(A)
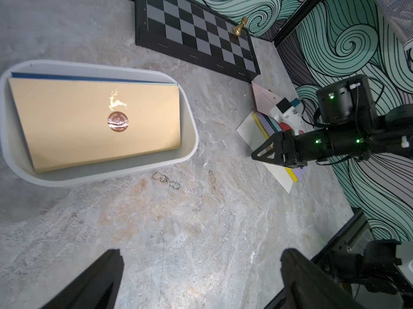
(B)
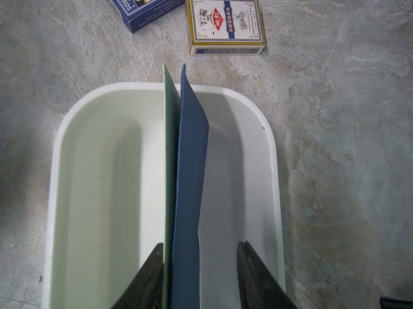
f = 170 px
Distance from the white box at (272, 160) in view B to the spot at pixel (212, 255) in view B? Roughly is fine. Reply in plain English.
The distance of the spot at pixel (212, 255) in view B from the white box at (272, 160) in view B is about 118 mm.

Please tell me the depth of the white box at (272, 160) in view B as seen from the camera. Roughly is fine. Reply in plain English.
The range from the camera to the white box at (272, 160) in view B is 149 mm.

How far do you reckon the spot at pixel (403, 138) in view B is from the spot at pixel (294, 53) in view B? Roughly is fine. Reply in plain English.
As the crow flies, the spot at pixel (403, 138) in view B to the spot at pixel (294, 53) in view B is 190 mm.

